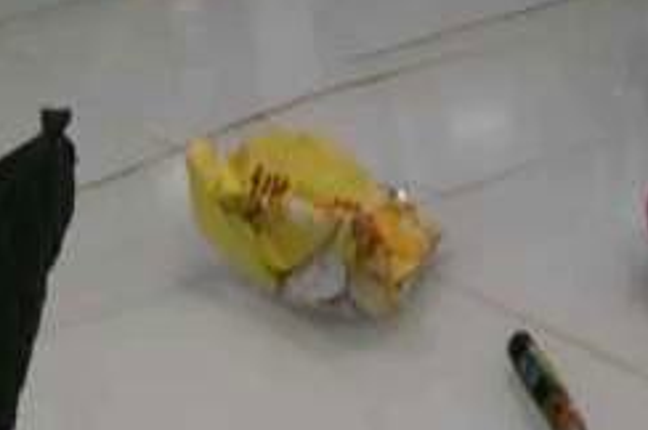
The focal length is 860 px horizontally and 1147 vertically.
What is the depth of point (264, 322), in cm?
33.9
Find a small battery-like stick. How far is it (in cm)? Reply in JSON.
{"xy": [548, 391], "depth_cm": 27.3}
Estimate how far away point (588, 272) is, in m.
0.330
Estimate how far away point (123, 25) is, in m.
0.621
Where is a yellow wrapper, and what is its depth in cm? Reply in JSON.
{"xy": [288, 205], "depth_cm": 32.4}
